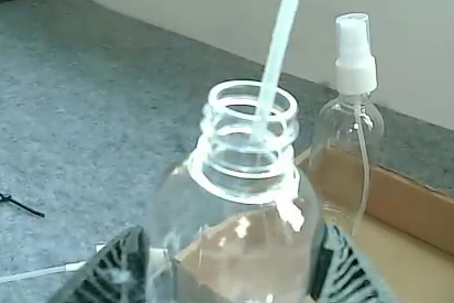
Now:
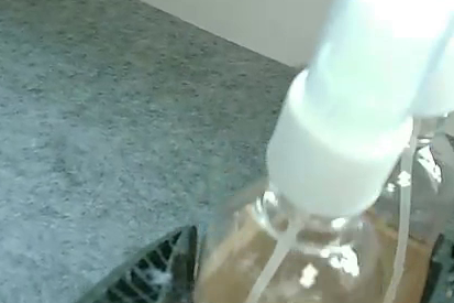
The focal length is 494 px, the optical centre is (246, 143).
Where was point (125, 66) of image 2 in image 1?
[207, 89]
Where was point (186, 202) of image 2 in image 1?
hidden
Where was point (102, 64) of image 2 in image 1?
[191, 89]
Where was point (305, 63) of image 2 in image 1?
[326, 80]
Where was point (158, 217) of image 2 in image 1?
hidden
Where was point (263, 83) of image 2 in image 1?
[297, 95]
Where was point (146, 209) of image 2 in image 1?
hidden
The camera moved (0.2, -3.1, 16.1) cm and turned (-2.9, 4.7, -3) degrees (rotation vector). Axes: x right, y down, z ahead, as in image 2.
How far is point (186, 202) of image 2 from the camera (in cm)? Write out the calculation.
Same point in image 1: hidden, so can't triangulate
Estimated depth ≈ 24.0 cm
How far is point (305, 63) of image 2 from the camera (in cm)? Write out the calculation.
Same point in image 1: (326, 80)
Lens distortion: small
With the camera's turn undone = (326, 80) rotated by (2.9, -4.7, 3) degrees = (289, 58)
Disparity in x = 289 - 305 = -16 px
Pixels from centre = 289 - 246 = 43 px
Depth = (focal length * move right - pixels from centre * move ahead) / disparity = (494 * 0.2 - 43 * 16.1) / (-16) = (98.8 - 692.3) / (-16) = -593.5 / (-16) = 37.1 cm
